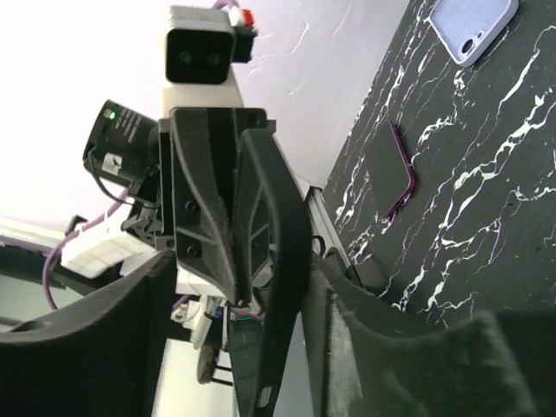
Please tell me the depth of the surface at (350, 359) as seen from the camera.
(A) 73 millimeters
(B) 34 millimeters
(A)
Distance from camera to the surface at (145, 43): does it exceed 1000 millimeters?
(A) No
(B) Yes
(A)
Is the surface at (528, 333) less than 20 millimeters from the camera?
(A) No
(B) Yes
(A)
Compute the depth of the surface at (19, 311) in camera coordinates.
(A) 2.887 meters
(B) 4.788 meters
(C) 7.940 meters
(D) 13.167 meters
(A)
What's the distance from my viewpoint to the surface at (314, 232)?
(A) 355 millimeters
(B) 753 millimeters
(B)
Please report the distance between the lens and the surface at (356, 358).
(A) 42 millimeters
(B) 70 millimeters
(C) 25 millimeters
(B)
